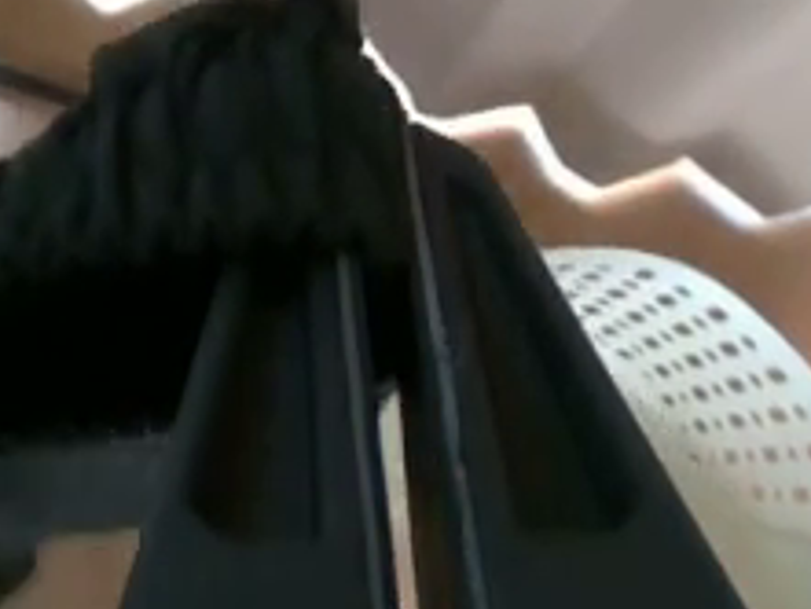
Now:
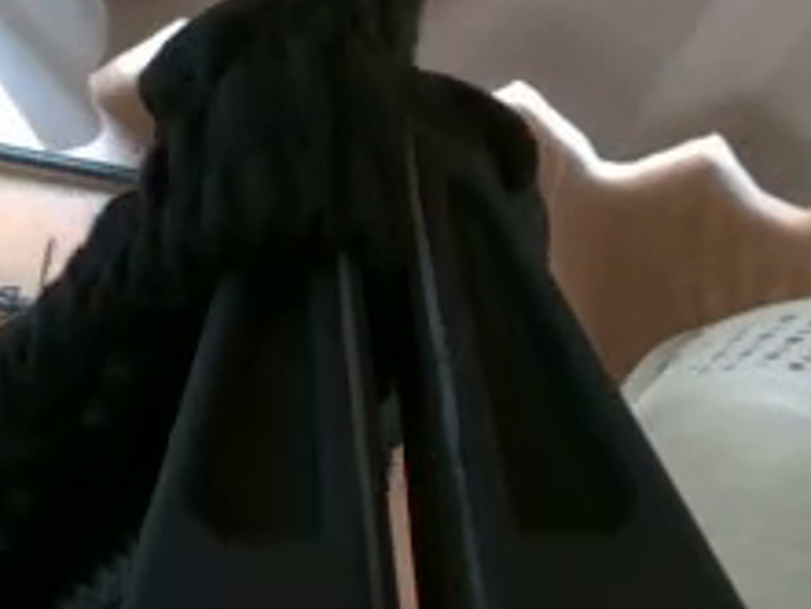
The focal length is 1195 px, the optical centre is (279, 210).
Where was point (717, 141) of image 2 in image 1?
[526, 110]
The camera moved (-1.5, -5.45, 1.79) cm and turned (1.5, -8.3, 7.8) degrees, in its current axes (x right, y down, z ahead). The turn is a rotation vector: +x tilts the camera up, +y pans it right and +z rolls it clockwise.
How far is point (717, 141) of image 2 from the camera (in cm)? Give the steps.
Match in image 1: (526, 110)
Lens distortion: small
Without the rotation = (526, 110) rotated by (-1.5, 8.3, -7.8) degrees = (697, 92)
Shift in y = 92 − 141 = -49 px
Pixels from centre = 92 − 210 = -118 px
Depth = (focal length × move down − pixels from centre × move ahead) ÷ shift = (1195 × (-5.45) − (-118) × 1.79) ÷ (-49) = (-6512.75 − (-211.22)) ÷ (-49) = -6301.53 ÷ (-49) = 128.6 cm
